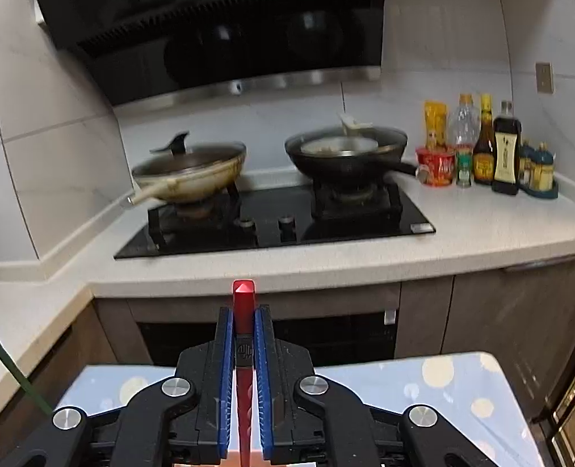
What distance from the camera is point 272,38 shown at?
89.4 centimetres

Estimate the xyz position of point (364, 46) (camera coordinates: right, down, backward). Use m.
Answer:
(0.239, -0.541, -0.909)

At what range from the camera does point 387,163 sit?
0.686m

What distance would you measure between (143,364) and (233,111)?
0.824m

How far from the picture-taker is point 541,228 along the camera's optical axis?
67.9 centimetres

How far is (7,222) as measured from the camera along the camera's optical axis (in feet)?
2.138

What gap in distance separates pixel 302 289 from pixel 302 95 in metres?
0.685

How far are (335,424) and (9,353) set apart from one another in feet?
2.174

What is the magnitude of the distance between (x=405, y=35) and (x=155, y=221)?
0.978 metres

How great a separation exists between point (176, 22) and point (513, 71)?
1.136m

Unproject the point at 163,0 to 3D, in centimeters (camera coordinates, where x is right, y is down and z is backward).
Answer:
(-28.0, -56.3, -67.2)

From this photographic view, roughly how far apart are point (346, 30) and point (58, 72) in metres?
0.828

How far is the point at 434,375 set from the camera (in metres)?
0.445

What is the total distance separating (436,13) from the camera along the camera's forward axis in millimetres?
943

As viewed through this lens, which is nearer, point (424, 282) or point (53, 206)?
point (424, 282)

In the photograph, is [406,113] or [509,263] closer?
[509,263]

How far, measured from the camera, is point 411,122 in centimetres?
110.0

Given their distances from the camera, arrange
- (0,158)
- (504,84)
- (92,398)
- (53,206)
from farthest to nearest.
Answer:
(504,84)
(53,206)
(0,158)
(92,398)

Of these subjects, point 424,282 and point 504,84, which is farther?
point 504,84

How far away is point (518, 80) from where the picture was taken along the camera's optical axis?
96.0 centimetres

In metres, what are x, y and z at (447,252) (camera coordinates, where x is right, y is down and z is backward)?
(0.321, 0.037, -0.654)

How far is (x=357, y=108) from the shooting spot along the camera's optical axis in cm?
109.1

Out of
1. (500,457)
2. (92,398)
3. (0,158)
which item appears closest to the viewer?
(500,457)
